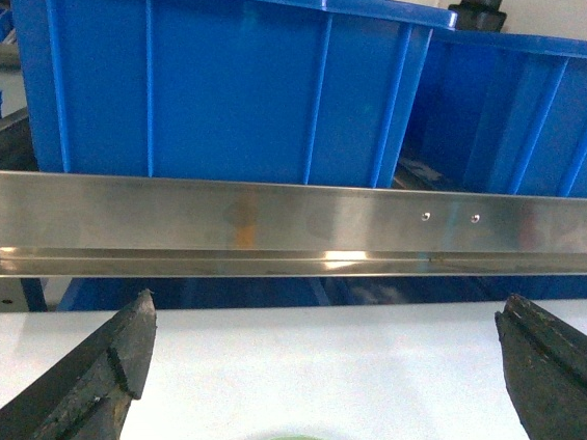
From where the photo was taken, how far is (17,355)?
38.9 cm

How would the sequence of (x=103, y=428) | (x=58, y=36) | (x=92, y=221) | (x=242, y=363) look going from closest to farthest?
(x=103, y=428) < (x=58, y=36) < (x=92, y=221) < (x=242, y=363)

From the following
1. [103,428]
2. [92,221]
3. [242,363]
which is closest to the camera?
[103,428]

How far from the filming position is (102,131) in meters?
0.326

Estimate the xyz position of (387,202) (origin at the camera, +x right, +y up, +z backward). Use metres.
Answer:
(0.089, 0.016, -0.399)

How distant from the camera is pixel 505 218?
442 millimetres

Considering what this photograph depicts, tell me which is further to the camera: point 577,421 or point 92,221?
point 92,221

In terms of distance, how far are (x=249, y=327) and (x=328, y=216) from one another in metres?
0.164

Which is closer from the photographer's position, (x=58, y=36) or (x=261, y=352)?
(x=58, y=36)

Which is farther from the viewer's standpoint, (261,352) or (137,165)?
(261,352)

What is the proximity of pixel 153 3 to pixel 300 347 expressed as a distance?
34.8 centimetres

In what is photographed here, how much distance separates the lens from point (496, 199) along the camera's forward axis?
0.428 metres

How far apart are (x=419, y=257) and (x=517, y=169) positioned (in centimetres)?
13.4

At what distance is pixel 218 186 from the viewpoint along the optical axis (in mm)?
355

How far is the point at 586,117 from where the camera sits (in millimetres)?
416

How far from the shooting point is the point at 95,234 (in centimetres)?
35.5

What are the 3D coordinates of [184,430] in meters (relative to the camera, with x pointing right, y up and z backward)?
(-0.093, -0.181, -0.354)

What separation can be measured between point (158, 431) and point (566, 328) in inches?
13.88

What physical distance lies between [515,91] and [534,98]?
0.019 m

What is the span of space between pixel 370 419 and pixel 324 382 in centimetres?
5.5

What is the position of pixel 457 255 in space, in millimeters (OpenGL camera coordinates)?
(184, -40, -470)

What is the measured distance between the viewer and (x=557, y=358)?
8.1cm

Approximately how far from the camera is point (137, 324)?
0.088 meters
